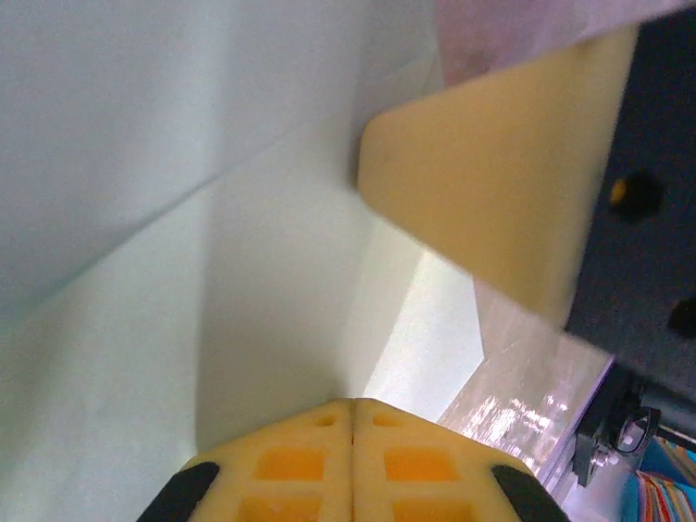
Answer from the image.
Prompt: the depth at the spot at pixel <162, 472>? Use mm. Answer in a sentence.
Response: The spot at pixel <162, 472> lies at roughly 65 millimeters from the camera.

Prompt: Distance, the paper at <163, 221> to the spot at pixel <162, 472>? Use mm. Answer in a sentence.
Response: A string stretched from the paper at <163, 221> to the spot at pixel <162, 472> would measure 39 millimeters.

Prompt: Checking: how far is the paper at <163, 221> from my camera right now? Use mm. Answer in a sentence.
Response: The paper at <163, 221> has a depth from the camera of 55 millimeters.

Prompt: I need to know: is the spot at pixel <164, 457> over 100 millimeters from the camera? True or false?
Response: False.

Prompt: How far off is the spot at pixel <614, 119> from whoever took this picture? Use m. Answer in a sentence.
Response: Along the camera's viewing axis, the spot at pixel <614, 119> is 0.047 meters out.

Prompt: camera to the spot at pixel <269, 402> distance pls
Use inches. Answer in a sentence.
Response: The camera sees the spot at pixel <269, 402> at a depth of 3.0 inches.

